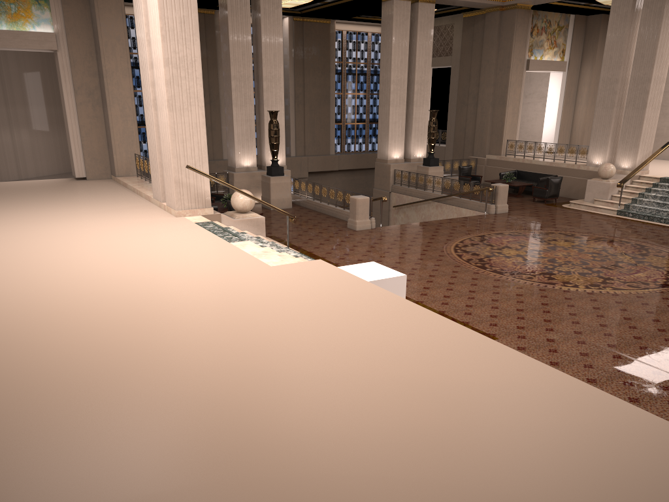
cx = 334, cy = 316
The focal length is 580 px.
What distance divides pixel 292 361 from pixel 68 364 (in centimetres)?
190

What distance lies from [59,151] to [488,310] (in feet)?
62.8

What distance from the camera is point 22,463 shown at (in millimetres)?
3553

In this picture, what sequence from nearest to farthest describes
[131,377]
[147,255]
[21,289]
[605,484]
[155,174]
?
1. [605,484]
2. [131,377]
3. [21,289]
4. [147,255]
5. [155,174]

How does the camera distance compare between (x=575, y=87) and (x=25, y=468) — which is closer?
(x=25, y=468)

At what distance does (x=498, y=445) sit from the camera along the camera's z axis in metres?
3.77

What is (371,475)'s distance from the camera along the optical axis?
3457mm

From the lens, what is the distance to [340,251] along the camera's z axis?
41.0ft

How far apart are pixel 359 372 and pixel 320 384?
38 cm

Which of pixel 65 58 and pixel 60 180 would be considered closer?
pixel 65 58

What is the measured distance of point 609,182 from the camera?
17.3 m

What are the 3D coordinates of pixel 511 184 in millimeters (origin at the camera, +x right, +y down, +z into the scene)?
(6041, -4548, 19675)

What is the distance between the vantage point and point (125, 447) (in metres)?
3.72

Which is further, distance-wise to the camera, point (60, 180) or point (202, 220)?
point (60, 180)

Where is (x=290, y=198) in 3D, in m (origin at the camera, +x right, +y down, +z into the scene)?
(-1.33, -3.59, 17.40)

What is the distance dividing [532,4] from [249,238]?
16.9 m

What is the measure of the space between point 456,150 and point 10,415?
909 inches

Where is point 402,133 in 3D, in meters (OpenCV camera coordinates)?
(2.45, -6.57, 20.64)

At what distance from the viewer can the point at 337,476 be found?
3.45 meters

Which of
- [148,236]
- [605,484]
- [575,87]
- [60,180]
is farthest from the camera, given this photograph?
[575,87]

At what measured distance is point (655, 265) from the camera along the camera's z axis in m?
11.6

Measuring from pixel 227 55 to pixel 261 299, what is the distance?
1311 centimetres

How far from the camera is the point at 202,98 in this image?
10.6 m
